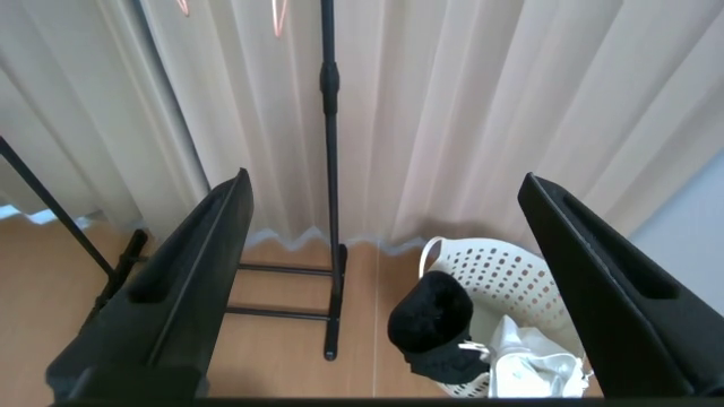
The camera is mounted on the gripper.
Q1. Range to the spot at x=54, y=18 (m)? Number only.
A1. 0.78

Q2. distance from camera to the spot at x=104, y=247 (m)? Number only.
A2. 1.37

Q3. What distance separates the spot at x=322, y=318 from the camera (m)? Number only.
A3. 1.20

Q4. Camera distance of the spot at x=244, y=303 (m)? Number only.
A4. 1.24

Q5. depth from camera for the spot at x=424, y=209
Measure in m. Number only.
A5. 1.26

Q6. What's the distance to the spot at x=312, y=366 from the camera position (m)? Number only.
A6. 1.12

Q7. Give me the range from the camera to the spot at x=398, y=296. Measure in m. Number only.
A7. 1.28

